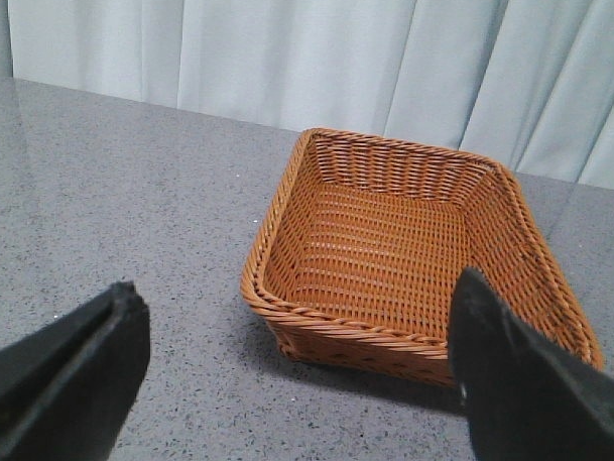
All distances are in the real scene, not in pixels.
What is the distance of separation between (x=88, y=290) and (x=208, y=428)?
0.160 meters

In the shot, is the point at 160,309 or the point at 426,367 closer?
the point at 426,367

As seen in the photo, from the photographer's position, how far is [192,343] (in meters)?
0.368

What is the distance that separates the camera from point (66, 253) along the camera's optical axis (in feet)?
1.418

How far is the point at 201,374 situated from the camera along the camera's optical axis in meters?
0.346

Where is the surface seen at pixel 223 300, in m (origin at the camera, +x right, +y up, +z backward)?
(-0.069, -0.057, -0.412)

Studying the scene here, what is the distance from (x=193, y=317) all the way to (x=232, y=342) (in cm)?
4.0

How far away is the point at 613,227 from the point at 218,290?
0.523 m

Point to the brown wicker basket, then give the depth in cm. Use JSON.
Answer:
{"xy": [392, 244], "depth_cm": 50.2}

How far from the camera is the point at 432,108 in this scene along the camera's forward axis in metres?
0.707

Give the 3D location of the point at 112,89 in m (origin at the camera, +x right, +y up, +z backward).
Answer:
(-0.292, 0.212, -0.744)

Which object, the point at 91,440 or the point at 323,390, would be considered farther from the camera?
the point at 323,390

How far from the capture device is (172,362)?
351 millimetres

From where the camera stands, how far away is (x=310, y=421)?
32.7 centimetres

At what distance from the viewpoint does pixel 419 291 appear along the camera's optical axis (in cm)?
44.2

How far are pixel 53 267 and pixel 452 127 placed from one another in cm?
55.1

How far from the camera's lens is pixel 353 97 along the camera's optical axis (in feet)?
2.344

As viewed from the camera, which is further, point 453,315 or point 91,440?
point 453,315
